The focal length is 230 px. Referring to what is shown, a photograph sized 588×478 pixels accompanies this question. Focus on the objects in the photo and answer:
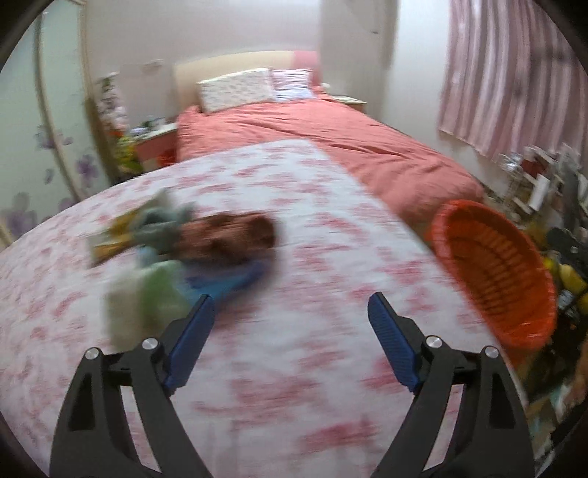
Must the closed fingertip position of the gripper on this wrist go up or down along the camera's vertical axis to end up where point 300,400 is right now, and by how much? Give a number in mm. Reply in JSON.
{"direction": "down", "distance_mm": 74}

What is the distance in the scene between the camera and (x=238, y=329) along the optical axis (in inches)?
6.45

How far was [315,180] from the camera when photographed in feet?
1.043

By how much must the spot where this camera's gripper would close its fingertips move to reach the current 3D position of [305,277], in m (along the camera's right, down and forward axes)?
(0.012, -0.001, 0.069)

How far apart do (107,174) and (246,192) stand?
7.294 ft

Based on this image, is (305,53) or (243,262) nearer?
(243,262)

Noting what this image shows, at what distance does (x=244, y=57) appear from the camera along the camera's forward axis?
5.103 feet

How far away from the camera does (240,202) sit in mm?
280

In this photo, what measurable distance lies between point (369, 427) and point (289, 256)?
0.166m

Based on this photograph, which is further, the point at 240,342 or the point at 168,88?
the point at 168,88

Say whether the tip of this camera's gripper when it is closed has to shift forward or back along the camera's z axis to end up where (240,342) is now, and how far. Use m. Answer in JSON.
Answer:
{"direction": "forward", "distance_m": 0.026}

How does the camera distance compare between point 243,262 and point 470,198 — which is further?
point 470,198

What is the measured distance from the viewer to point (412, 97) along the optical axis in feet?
6.815

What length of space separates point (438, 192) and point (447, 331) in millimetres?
813

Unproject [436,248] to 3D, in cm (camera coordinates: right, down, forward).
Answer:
(18.1, 1.0, 24.5)

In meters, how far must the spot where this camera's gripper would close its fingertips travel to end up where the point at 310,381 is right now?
0.066

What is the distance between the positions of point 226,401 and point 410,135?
3104 millimetres

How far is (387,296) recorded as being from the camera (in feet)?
0.601

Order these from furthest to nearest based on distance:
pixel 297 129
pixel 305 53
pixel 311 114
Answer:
pixel 305 53, pixel 311 114, pixel 297 129

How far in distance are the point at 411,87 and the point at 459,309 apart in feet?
9.785

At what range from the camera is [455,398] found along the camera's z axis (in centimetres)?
11.0

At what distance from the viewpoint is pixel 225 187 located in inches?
12.05

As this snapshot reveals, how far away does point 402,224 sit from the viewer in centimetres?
25.1

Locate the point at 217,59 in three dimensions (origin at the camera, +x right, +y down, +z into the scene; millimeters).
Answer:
(-681, -1637, 1477)

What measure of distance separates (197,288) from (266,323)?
0.200 ft

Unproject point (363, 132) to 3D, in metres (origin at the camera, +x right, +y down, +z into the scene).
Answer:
(0.429, -0.657, 1.220)

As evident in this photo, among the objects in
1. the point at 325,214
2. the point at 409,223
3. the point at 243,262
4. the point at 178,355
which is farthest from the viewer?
the point at 409,223
